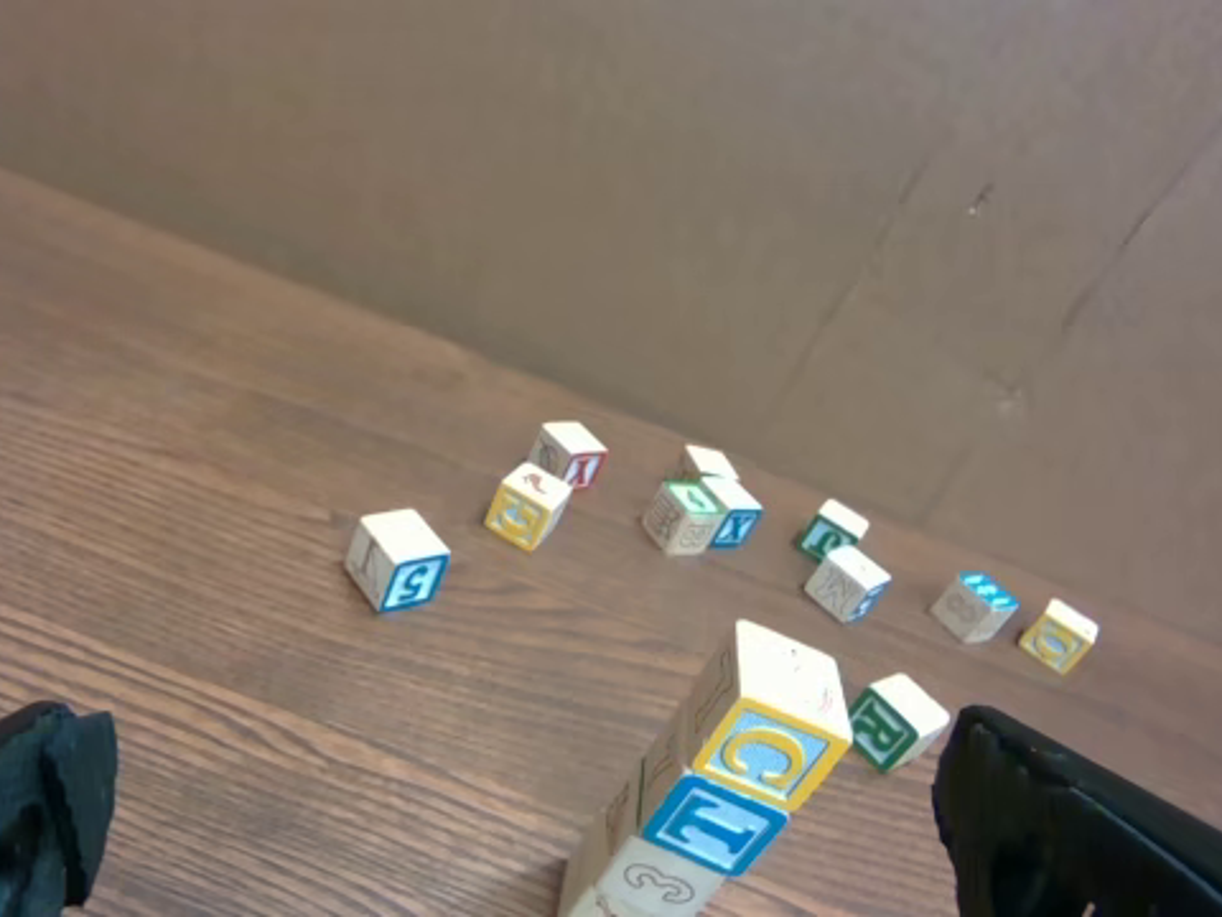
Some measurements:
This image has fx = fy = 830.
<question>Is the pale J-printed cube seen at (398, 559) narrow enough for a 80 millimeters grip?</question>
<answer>yes</answer>
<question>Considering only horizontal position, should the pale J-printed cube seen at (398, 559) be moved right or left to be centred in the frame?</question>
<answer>right</answer>
